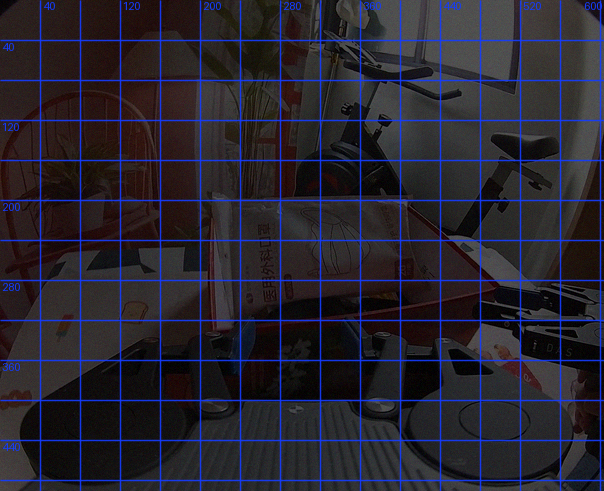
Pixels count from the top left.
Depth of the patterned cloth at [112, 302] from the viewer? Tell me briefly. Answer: Maybe 357 millimetres.
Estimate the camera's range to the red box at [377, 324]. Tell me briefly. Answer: About 220 millimetres from the camera.
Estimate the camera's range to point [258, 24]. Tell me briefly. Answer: That's 598 millimetres.
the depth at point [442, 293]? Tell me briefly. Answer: About 342 millimetres from the camera.
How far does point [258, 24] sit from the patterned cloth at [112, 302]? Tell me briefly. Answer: Close to 785 millimetres.
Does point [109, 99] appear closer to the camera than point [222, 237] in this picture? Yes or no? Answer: No
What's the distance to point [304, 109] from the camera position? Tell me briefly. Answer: 1294 millimetres, roughly.
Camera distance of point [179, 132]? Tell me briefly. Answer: I'd say 635 millimetres.
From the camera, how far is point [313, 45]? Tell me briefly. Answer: Point [313, 45] sits about 1153 millimetres away.
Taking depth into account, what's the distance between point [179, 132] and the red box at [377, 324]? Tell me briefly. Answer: The distance is about 669 millimetres.
